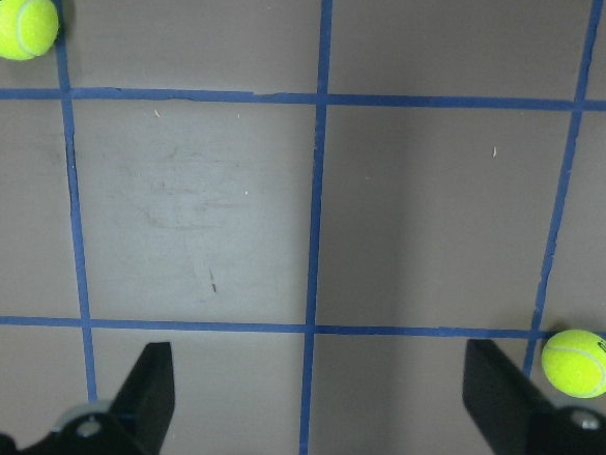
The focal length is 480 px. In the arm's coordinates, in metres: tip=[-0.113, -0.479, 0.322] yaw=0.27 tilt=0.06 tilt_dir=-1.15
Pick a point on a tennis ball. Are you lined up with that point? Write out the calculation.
Tennis ball: at (12, 19)
Where the gripper would land: (299, 185)
Error right in the picture ≈ -0.220 m
Error up in the picture ≈ 0.145 m
Picture right, in the arm's axes = (cos(yaw), sin(yaw)) = (cos(0.27), sin(0.27)) = (0.964, 0.267)
Picture up, in the arm's axes = (-sin(yaw), cos(yaw)) = (-0.267, 0.964)
Move = error right × picture right + error up × picture up = -0.220 × (0.964, 0.267) + 0.145 × (-0.267, 0.964) = (-0.251, 0.081) m
Goal = tip + move = (-0.113, -0.479) + (-0.251, 0.081) = (-0.364, -0.398) m
Distance to move = √((-0.251)² + 0.081²) = 0.264 m
Lined up (within 0.02 m)? 0.264 ≥ 0.02, so no
